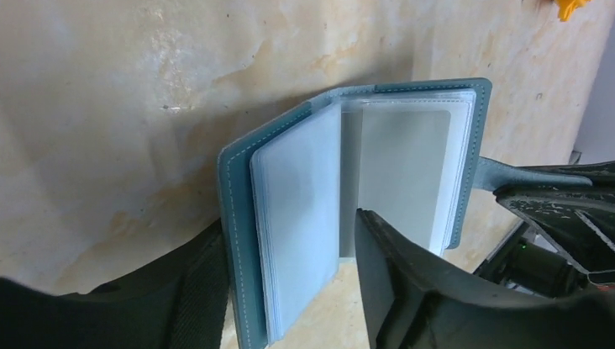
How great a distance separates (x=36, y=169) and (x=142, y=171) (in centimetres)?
2.9

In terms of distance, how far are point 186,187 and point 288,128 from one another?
0.04m

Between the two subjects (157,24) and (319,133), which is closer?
(157,24)

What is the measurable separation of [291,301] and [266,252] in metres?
0.03

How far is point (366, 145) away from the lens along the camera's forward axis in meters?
0.17

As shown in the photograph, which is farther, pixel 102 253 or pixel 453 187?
pixel 453 187

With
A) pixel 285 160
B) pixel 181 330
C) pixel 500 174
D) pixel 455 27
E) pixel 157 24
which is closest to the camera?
pixel 181 330

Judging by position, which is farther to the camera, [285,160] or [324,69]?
[324,69]

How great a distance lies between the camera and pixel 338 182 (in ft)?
0.55

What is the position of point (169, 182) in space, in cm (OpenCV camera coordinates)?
(-4.9, 0.3, 12.8)

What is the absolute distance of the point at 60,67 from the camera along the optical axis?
0.310 ft

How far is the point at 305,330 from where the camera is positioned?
223 millimetres

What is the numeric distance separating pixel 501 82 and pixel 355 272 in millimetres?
209

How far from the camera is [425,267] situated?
0.09m

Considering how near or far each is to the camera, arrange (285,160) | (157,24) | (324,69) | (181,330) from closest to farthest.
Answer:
(181,330) → (157,24) → (285,160) → (324,69)

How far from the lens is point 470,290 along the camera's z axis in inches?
3.04

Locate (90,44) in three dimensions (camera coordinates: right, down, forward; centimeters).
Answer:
(-6.0, -3.6, 9.7)

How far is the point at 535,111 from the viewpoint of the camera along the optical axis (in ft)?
1.34

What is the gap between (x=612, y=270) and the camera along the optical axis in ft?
0.68

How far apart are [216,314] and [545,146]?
53.0 centimetres

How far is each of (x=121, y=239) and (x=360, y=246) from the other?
0.283ft

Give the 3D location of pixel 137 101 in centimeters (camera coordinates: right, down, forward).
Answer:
(-5.3, -2.3, 11.1)

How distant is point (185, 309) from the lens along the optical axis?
8.0 centimetres
